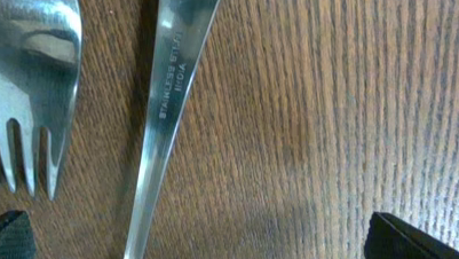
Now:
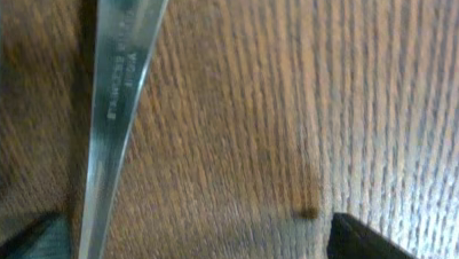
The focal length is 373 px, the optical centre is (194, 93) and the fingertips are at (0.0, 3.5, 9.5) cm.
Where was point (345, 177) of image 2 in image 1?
[359, 173]
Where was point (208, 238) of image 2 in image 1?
[238, 226]
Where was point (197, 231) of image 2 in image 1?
[228, 219]
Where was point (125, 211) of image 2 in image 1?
[167, 199]
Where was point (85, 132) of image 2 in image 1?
[136, 129]
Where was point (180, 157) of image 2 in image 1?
[215, 152]
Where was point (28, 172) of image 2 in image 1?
[86, 163]
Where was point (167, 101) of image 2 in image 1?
[207, 104]
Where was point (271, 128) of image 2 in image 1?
[295, 128]
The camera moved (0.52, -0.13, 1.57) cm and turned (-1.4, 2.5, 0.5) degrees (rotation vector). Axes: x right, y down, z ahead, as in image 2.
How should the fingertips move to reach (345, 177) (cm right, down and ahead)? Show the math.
Match in image 1: (359, 173)
Lens distortion: small
Corrected for the turn = (359, 173) rotated by (1.4, -2.5, -0.5) degrees = (340, 161)
Disparity in y = 161 - 177 = -16 px
Pixels from centre = 161 - 93 = 68 px
Depth = (focal length · move down - pixels from centre · move ahead) / disparity = (373 · (-0.13) - 68 · 1.57) / (-16) = (-48.49 - 106.76) / (-16) = -155.25 / (-16) = 9.7 cm
Right of the camera = (x - centre x) · depth / focal length = (345 - 194) · 9.7 / 373 = 3.9 cm
Down from the camera = (y - centre y) · depth / focal length = (177 - 93) · 9.7 / 373 = 2.2 cm
From the fingertips = (right, down, depth) - fingertips = (3.9, 2.2, 9.7) - (0.0, 3.5, 9.5) = (3.9, -1.3, 0.2) cm
If I closed now, would that point be between the fingertips? maybe
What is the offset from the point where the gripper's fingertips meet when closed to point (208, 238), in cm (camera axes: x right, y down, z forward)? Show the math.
Match in image 1: (238, 226)
Lens distortion: small
Corrected for the turn = (238, 226) rotated by (1.4, -2.5, -0.5) degrees = (222, 215)
Disparity in y = 215 - 238 = -23 px
Pixels from centre = 215 - 93 = 122 px
Depth = (focal length · move down - pixels from centre · move ahead) / disparity = (373 · (-0.13) - 122 · 1.57) / (-23) = (-48.49 - 191.54) / (-23) = -240.03 / (-23) = 10.4 cm
Right of the camera = (x - centre x) · depth / focal length = (208 - 194) · 10.4 / 373 = 0.4 cm
Down from the camera = (y - centre y) · depth / focal length = (238 - 93) · 10.4 / 373 = 4.0 cm
From the fingertips = (right, down, depth) - fingertips = (0.4, 4.0, 10.4) - (0.0, 3.5, 9.5) = (0.4, 0.5, 0.9) cm
If I closed now, would that point be between the fingertips? maybe
